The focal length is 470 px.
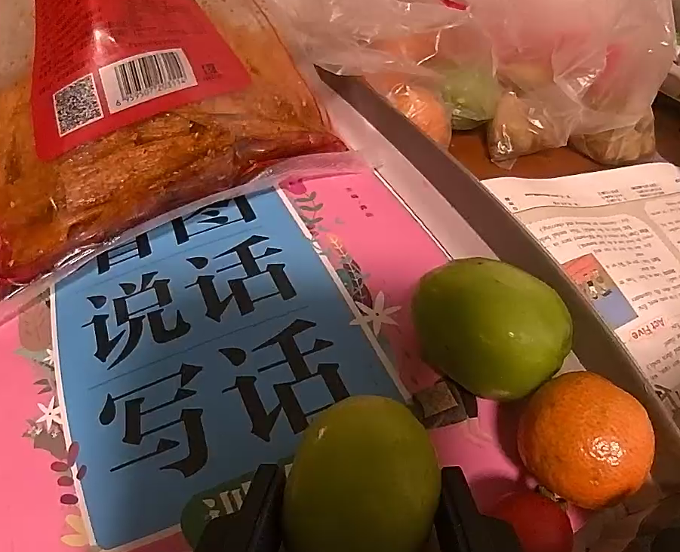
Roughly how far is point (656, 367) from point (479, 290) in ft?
0.36

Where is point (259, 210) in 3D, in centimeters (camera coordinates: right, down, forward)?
(-3.7, -3.1, 20.9)

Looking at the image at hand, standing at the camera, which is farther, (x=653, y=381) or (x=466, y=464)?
(x=653, y=381)

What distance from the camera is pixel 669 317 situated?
0.19 meters

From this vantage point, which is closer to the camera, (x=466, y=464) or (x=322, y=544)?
(x=322, y=544)

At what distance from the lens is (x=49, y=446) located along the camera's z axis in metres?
0.13

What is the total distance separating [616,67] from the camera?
0.711 feet

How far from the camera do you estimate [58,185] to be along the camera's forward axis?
0.17m

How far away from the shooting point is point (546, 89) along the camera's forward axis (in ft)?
0.80

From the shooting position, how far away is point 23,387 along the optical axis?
0.468 feet

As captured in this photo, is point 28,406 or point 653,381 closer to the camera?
point 28,406

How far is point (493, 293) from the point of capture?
0.435ft

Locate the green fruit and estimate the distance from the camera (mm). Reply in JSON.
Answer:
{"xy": [363, 495], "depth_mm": 90}

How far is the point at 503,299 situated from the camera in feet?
0.43

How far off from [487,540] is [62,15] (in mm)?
240

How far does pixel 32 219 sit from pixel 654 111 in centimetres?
50.4

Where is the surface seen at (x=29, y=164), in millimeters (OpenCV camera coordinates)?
(-133, -54, 165)
